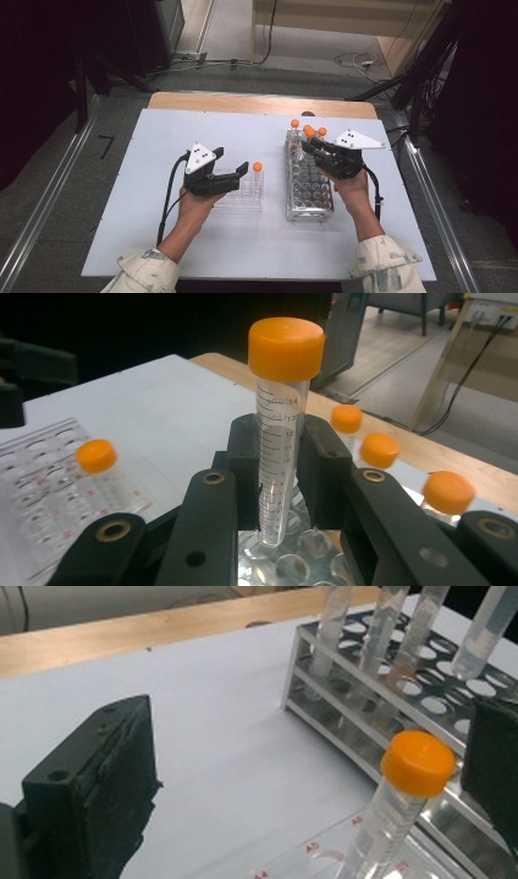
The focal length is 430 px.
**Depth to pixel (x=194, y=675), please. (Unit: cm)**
roughly 36.7 cm

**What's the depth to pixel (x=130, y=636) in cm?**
roughly 43.9 cm

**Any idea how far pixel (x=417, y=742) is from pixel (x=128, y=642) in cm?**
roughly 35.5 cm

